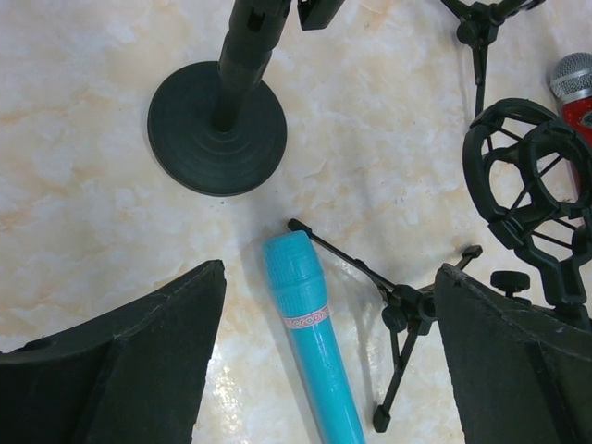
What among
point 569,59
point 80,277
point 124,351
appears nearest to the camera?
point 124,351

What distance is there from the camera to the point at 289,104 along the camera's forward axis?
356 mm

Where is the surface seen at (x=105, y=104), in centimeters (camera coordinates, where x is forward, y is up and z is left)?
(31.4, 8.9, 14.4)

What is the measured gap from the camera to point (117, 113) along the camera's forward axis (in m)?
0.316

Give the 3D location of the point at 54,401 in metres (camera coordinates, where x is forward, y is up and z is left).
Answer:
(0.062, -0.027, 0.036)

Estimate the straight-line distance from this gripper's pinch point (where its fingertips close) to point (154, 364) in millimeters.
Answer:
71

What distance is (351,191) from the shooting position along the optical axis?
36.5cm

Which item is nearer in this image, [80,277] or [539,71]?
[80,277]

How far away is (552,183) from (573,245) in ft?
0.903

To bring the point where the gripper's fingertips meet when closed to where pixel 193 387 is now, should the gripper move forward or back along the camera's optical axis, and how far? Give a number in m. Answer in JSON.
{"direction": "back", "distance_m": 0.028}

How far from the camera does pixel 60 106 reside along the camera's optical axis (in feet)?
1.001

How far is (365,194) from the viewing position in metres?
0.368

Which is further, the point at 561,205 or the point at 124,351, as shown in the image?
the point at 561,205

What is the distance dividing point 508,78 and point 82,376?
1.613ft

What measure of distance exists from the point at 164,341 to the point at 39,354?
0.109 ft

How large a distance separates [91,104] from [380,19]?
0.902 feet

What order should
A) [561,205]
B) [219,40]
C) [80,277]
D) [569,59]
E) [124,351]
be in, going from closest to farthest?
[124,351]
[561,205]
[80,277]
[219,40]
[569,59]

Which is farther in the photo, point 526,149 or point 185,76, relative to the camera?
point 185,76

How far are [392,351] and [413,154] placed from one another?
0.187 m

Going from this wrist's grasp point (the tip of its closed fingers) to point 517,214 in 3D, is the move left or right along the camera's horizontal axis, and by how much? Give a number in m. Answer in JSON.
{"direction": "right", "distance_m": 0.101}

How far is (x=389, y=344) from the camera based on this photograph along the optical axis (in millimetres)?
362

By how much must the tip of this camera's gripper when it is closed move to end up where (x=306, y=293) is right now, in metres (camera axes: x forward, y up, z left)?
(0.152, -0.034, 0.003)

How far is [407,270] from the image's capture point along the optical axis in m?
0.374

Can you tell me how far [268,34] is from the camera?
0.176 metres

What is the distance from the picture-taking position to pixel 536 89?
442mm

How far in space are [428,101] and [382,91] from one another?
5.3 cm

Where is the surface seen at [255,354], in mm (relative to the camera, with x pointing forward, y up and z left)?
(328, -108, 32)
